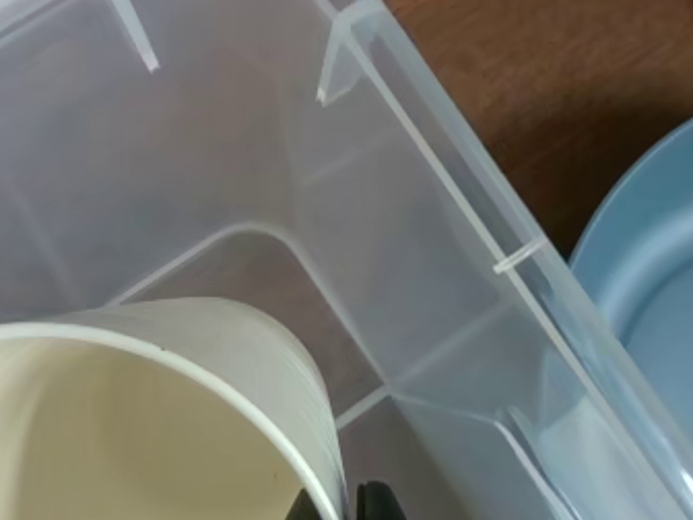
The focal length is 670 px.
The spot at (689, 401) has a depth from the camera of 23cm.
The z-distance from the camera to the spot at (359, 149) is 12cm.
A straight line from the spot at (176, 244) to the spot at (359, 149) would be 12cm long.
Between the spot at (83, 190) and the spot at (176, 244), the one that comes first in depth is the spot at (83, 190).
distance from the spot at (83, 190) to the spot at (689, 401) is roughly 21cm
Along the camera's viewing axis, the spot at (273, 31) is 12cm out.
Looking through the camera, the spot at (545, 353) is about 10cm away.
